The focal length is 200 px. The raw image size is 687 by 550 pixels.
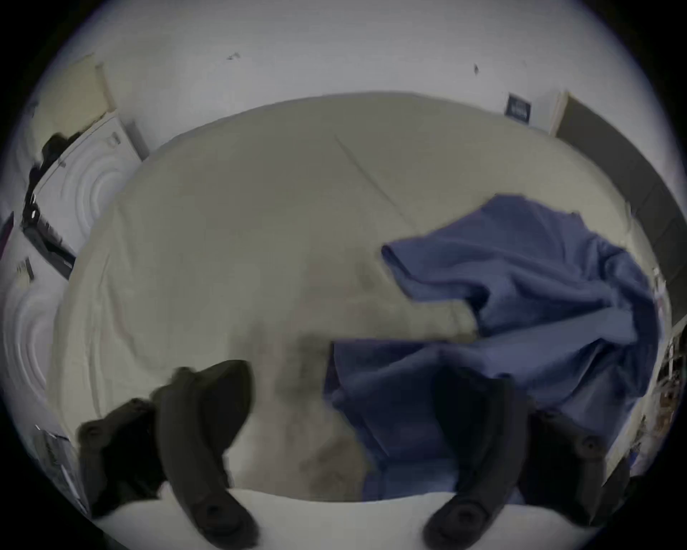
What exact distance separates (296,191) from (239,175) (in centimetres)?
10.3

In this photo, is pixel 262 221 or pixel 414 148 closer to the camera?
pixel 262 221

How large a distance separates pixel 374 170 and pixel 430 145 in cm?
12.4

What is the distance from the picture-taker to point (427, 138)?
0.825 ft

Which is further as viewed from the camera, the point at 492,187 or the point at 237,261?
the point at 492,187

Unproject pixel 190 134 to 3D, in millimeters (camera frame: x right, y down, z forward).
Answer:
(-611, -565, 524)

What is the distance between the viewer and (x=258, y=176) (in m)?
0.211

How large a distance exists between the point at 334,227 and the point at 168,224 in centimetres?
21.7

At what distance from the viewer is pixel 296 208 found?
6.78 inches

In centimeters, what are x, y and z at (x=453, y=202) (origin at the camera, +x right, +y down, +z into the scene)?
(10.4, -6.9, 16.6)

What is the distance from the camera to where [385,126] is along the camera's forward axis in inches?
11.13

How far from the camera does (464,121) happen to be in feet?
1.100

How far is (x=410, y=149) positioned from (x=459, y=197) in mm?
111

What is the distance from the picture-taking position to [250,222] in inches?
6.68

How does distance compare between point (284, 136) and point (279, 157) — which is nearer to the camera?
point (279, 157)

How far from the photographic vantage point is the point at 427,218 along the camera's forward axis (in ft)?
0.512

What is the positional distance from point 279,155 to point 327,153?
68 millimetres

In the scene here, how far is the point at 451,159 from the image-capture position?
0.699ft

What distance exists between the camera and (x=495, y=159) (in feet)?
0.736

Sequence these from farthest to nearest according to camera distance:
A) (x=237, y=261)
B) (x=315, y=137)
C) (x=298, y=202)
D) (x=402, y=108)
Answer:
1. (x=402, y=108)
2. (x=315, y=137)
3. (x=298, y=202)
4. (x=237, y=261)

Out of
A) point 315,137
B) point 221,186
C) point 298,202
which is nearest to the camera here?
point 298,202

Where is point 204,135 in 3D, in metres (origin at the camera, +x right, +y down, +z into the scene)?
(-0.434, -0.439, 0.434)

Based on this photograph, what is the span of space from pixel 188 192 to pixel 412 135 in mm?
347
